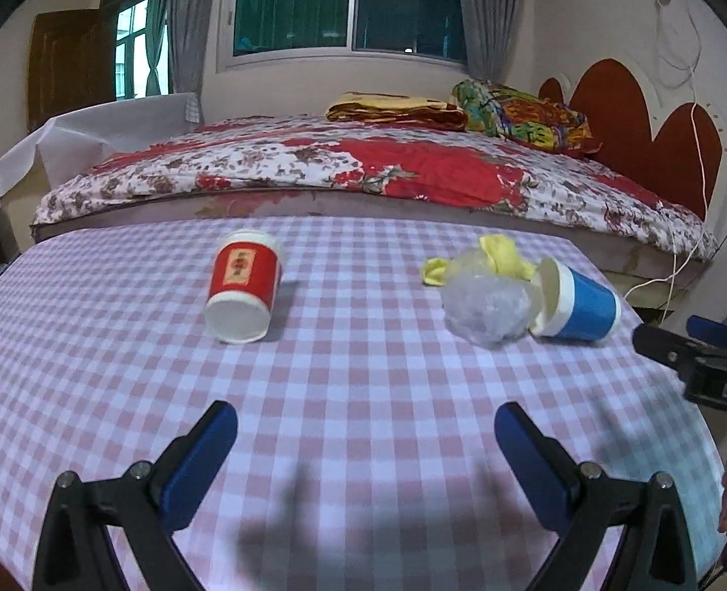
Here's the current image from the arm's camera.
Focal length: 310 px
Estimate the real-world distance between the point at column 299, row 578 and the red cup at pixel column 243, row 292. Measure in mm. Answer: about 191 millimeters
closer to camera: the point at column 573, row 282 or the point at column 245, row 126? Answer: the point at column 573, row 282
By how much does the camera's distance to the point at column 502, row 230 exceed its distance to the point at column 299, row 578, in mm? Answer: about 340 millimeters
how far is the point at column 548, row 168 from the point at column 502, row 230 in real life
Measure in mm. Answer: about 333 millimeters
Please give distance of the point at column 573, row 282 from the point at column 319, row 391. Measure in mm. Answer: about 227 millimeters
Tell me how far into the scene the point at column 548, row 168 sits, measured from the camera. Measure in mm. Answer: about 593 millimeters
